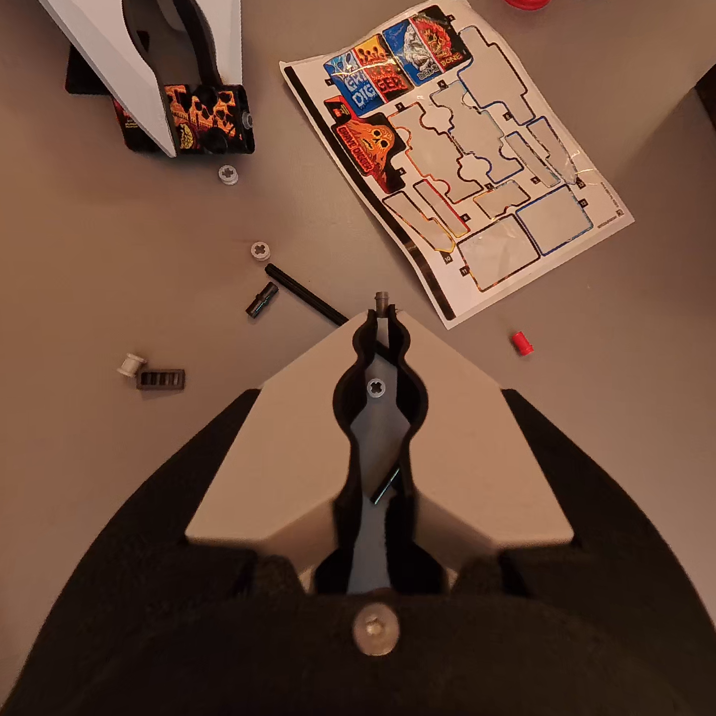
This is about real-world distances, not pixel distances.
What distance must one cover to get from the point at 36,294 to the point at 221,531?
0.516 ft

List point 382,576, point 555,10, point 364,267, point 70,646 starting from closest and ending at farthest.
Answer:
point 70,646 < point 382,576 < point 364,267 < point 555,10

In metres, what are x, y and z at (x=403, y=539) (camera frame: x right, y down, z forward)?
(0.019, 0.070, 0.154)

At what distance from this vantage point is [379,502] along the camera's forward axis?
6.17 inches

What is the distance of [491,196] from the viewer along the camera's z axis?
0.178 meters

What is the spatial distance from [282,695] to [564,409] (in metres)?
0.153

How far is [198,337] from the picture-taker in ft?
0.548

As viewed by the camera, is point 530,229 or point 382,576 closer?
point 382,576

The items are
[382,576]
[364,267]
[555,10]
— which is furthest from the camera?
[555,10]

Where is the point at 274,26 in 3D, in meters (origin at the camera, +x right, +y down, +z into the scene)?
(-0.039, -0.161, 0.194)

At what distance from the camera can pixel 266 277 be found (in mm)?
172

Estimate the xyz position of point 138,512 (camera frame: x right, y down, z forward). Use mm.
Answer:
(-36, 26, 70)

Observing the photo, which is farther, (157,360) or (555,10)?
(555,10)

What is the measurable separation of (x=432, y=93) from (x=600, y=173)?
8.9 cm

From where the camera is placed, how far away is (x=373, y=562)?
15.3cm

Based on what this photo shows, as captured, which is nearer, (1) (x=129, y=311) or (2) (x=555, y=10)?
(1) (x=129, y=311)

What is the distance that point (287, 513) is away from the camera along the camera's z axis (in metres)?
0.068

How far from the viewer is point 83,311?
0.168 meters

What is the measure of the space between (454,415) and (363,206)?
0.407 feet

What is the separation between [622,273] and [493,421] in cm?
13.9

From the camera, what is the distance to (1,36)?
18.9 cm

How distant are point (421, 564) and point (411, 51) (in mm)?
231

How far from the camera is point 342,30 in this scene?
0.194 m
